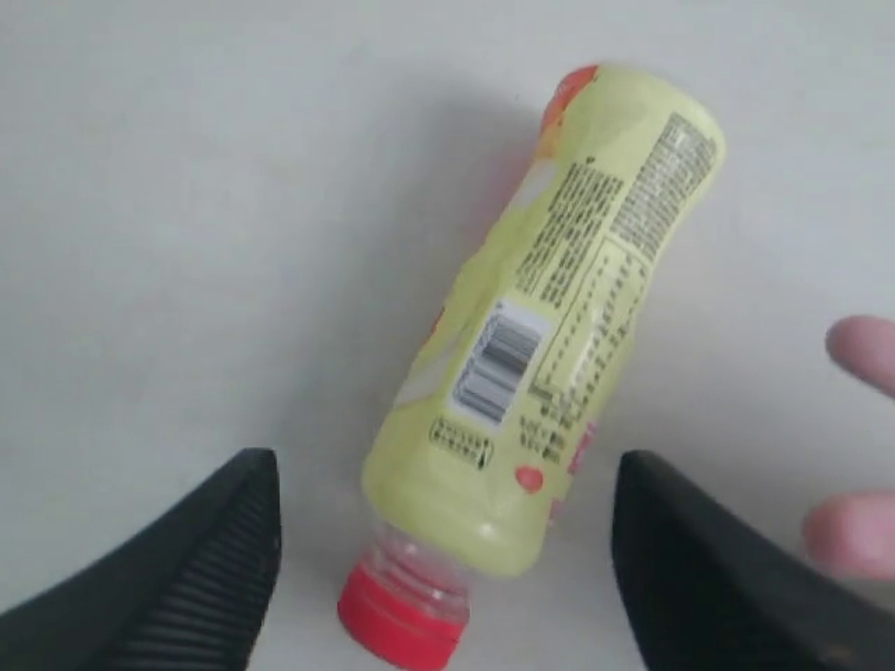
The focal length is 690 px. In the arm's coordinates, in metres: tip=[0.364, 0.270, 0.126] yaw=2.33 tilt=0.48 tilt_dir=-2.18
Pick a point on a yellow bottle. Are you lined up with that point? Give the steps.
Yellow bottle: at (485, 432)
Spot straight below the gripper: (474, 455)
Error right in the picture ≈ 0.004 m
Error up in the picture ≈ 0.007 m
Picture right, in the arm's axes = (cos(yaw), sin(yaw)) = (cos(2.33), sin(2.33)) = (-0.688, 0.725)
Picture up, in the arm's axes = (-sin(yaw), cos(yaw)) = (-0.725, -0.688)
Move = error right × picture right + error up × picture up = 0.004 × (-0.688, 0.725) + 0.007 × (-0.725, -0.688) = (-0.008, -0.002) m
New position = tip + move = (0.364, 0.270) + (-0.008, -0.002) = (0.356, 0.268) m
Length of the move = √((-0.008)² + (-0.002)²) = 0.008 m
Lined up (within 0.02 m)? 0.008 < 0.02, so yes
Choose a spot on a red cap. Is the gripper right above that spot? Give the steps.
Red cap: at (417, 642)
Spot straight below the gripper: (474, 455)
Error right in the picture ≈ -0.016 m
Error up in the picture ≈ -0.056 m
Picture right, in the arm's axes = (cos(yaw), sin(yaw)) = (cos(2.33), sin(2.33)) = (-0.688, 0.725)
Picture up, in the arm's axes = (-sin(yaw), cos(yaw)) = (-0.725, -0.688)
Move = error right × picture right + error up × picture up = -0.016 × (-0.688, 0.725) + (-0.056) × (-0.725, -0.688) = (0.052, 0.027) m
New position = tip + move = (0.364, 0.270) + (0.052, 0.027) = (0.416, 0.297) m
Length of the move = √(0.052² + 0.027²) = 0.059 m
Lined up (within 0.02 m)? 0.059 ≥ 0.02, so no
